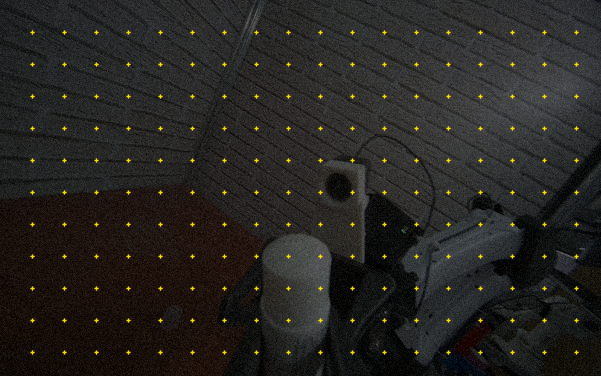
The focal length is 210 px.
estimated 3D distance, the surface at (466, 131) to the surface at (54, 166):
1009 mm
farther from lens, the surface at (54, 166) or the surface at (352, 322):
the surface at (54, 166)
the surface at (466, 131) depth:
583 mm
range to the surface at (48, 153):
439 mm
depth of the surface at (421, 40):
581 mm
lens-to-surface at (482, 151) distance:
580 mm
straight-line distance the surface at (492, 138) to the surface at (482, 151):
35 mm
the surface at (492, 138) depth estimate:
571 mm
